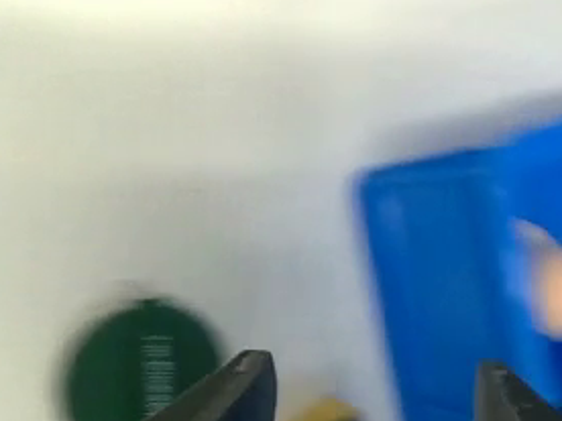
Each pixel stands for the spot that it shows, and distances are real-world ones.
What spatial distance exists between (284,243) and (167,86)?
6.3cm

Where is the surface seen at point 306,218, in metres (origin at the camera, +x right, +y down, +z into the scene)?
(0.009, 0.003, 0.280)

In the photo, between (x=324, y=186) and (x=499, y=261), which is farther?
(x=324, y=186)

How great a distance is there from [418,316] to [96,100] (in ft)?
0.41

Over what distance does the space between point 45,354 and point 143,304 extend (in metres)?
0.03

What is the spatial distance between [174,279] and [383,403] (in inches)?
3.63

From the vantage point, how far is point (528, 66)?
12.82 inches

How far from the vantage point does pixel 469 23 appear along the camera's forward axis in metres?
0.31

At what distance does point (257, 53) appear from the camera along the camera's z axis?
274mm

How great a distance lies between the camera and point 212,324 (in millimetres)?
265

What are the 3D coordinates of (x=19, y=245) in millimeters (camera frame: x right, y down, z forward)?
(-74, 10, 241)

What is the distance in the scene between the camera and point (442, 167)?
0.24 meters

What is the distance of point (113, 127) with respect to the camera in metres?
0.25

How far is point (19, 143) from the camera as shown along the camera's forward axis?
24.2cm

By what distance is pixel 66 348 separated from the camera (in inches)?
9.66

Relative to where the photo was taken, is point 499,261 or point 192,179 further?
point 192,179

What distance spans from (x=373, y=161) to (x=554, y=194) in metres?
0.09

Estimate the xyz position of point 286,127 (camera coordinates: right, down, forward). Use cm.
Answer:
(0.2, -2.8, 27.8)

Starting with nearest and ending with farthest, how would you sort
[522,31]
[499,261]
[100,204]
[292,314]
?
[499,261]
[100,204]
[292,314]
[522,31]

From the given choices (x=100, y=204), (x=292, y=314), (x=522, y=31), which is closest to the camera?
(x=100, y=204)

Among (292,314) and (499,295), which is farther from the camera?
(292,314)

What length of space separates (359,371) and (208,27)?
129 millimetres

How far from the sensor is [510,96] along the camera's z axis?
0.32 metres
